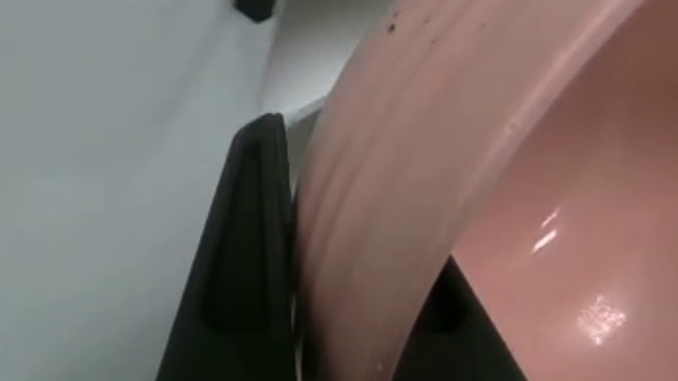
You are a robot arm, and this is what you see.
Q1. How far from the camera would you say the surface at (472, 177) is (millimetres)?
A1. 67 mm

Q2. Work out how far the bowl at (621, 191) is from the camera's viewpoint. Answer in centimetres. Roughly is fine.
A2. 16 cm

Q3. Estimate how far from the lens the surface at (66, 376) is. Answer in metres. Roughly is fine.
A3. 0.53 m

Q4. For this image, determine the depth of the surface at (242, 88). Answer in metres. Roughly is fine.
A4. 0.45 m

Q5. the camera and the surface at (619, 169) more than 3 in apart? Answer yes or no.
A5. Yes

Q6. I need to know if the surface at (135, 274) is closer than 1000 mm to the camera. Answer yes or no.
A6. Yes

